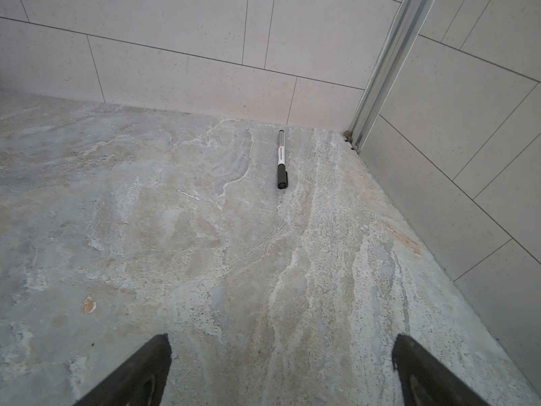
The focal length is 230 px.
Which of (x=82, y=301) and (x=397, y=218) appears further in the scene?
(x=397, y=218)

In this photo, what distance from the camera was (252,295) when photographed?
187 mm

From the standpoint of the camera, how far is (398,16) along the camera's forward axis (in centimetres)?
35.4

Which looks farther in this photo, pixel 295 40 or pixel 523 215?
pixel 295 40

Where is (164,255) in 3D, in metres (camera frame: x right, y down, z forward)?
(-0.090, 0.042, 0.201)

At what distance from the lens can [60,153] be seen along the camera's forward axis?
10.75 inches

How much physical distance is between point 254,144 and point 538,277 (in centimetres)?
36.2

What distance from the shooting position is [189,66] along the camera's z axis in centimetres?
37.0

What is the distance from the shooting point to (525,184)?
220 millimetres

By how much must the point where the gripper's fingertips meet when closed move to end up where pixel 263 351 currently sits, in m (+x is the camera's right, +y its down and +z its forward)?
(-0.012, 0.045, 0.066)

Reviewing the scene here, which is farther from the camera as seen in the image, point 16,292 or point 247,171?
point 247,171

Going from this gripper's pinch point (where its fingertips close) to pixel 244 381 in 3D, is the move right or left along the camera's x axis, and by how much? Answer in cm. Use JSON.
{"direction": "left", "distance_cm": 2.4}

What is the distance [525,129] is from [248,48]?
0.365 metres

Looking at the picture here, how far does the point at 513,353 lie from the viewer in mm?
224

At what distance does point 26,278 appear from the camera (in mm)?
173

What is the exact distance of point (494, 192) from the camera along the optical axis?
0.245 meters

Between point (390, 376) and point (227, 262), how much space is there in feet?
0.497

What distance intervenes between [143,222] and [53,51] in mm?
310

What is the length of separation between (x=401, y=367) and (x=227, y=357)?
11.2cm

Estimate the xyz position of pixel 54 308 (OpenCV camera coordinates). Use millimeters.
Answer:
(-145, 66, 162)

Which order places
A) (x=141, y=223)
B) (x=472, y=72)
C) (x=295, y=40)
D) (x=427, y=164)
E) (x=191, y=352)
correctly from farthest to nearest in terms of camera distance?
1. (x=295, y=40)
2. (x=427, y=164)
3. (x=472, y=72)
4. (x=141, y=223)
5. (x=191, y=352)

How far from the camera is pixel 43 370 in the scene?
0.453 feet

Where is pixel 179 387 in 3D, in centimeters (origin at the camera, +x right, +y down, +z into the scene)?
(-5.5, 10.5, 14.0)

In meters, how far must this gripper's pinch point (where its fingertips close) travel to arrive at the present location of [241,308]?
0.093

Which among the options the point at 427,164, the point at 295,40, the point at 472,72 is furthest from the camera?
the point at 295,40

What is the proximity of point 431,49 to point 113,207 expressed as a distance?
45.1 centimetres

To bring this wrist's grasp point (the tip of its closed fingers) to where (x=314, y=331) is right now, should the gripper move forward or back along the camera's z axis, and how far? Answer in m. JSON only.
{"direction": "forward", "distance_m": 0.080}
